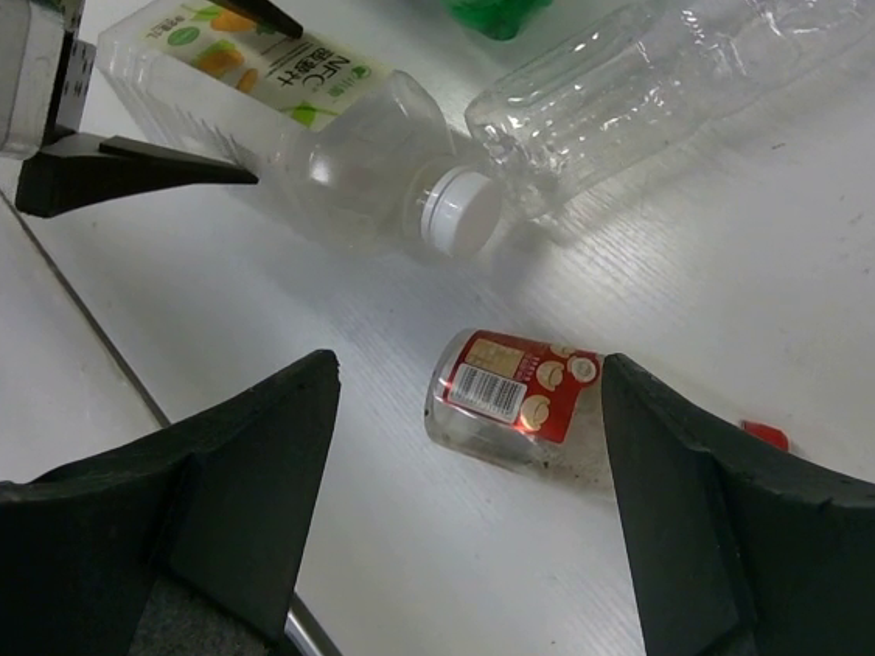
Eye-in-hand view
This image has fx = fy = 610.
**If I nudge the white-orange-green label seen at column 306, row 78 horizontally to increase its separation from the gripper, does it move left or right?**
Left.

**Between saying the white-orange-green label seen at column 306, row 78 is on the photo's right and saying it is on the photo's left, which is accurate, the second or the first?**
The second.

